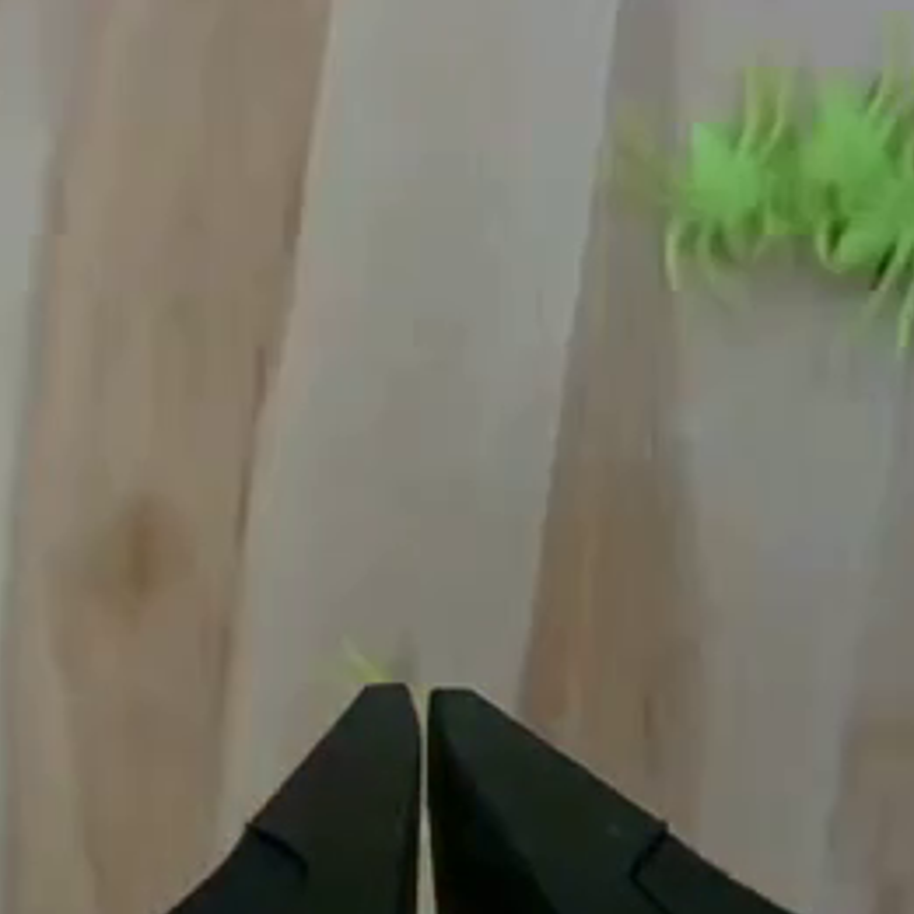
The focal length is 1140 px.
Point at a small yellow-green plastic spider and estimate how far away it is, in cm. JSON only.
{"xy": [835, 197], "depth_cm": 15.5}
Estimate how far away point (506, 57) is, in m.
0.17
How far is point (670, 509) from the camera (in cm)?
16.6
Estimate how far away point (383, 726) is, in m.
0.10
